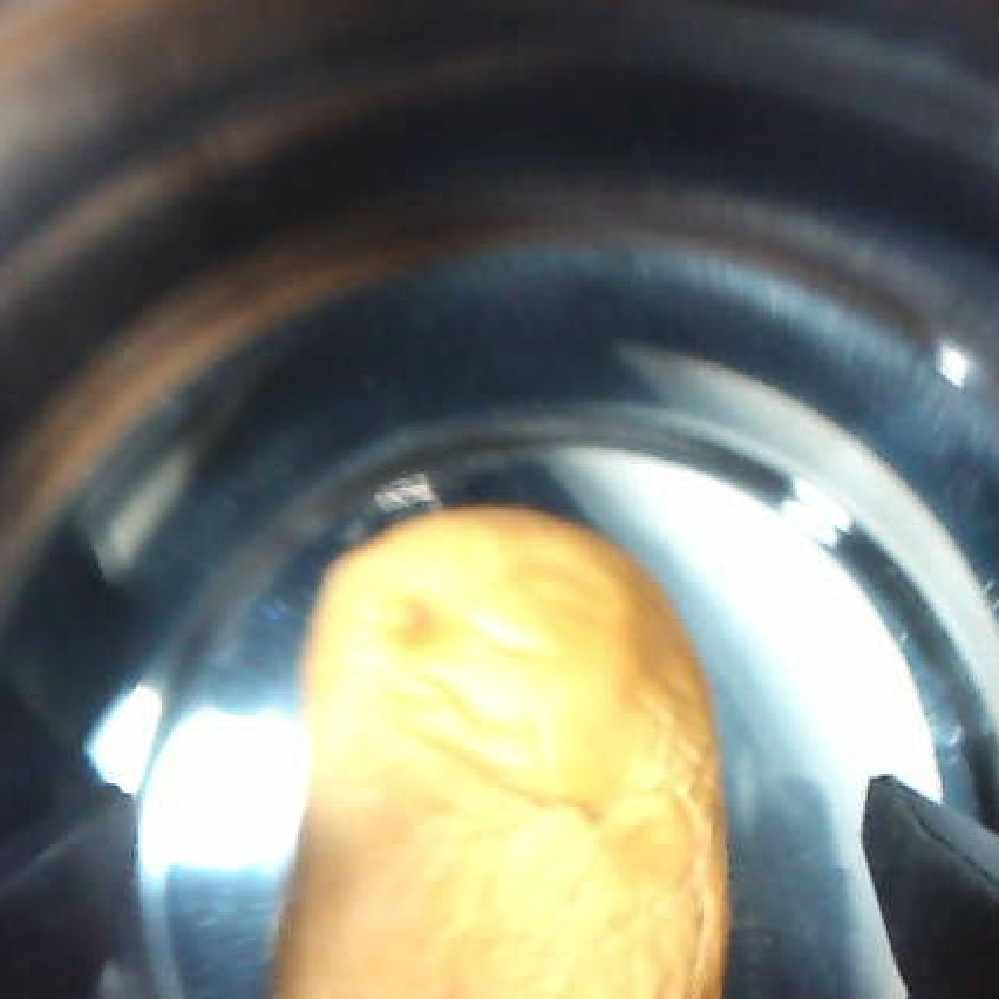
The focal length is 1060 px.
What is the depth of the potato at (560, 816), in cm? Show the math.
Physical size ≈ 4.2 cm
Endpoints: (303, 816), (723, 816)
Size in pixels = 723 - 303 = 420 px
Depth = focal length · physical size / size in pixels = 1060 · 4.2 / 420 = 10.6 cm
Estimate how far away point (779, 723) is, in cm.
16.8
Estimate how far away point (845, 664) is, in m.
0.167
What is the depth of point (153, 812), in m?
0.164
